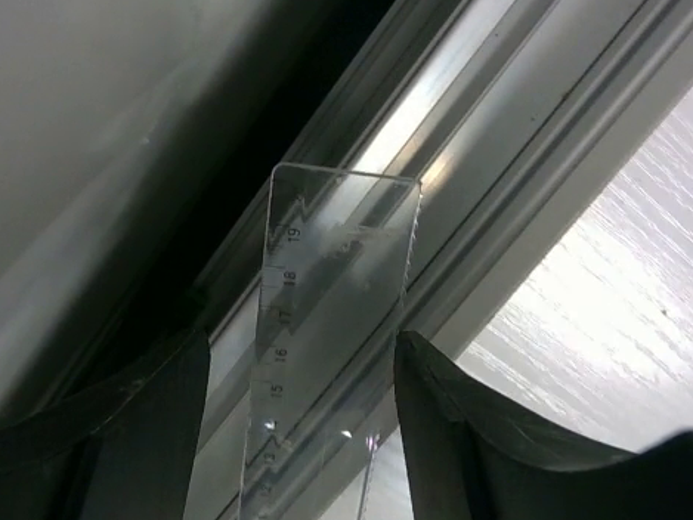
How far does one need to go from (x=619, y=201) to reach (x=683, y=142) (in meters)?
0.019

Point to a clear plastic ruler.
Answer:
(333, 300)

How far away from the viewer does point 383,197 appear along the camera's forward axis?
0.132 m

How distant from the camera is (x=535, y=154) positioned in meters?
0.141

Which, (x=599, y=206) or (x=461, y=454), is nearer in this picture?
(x=461, y=454)

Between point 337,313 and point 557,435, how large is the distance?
68mm

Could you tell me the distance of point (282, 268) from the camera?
0.136m

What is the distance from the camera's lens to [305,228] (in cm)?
13.3

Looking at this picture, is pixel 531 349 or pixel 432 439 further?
pixel 531 349

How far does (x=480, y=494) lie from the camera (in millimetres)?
70

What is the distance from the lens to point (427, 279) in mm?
148

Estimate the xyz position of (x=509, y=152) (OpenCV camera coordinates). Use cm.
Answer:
(3.9, -2.6, 14.3)

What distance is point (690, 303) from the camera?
145 millimetres

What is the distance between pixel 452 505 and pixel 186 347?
0.069 m

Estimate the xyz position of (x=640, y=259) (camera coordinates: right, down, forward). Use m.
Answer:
(0.071, 0.000, 0.141)

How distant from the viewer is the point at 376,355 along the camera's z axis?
14.3 cm

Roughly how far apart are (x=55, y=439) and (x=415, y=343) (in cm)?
7.9
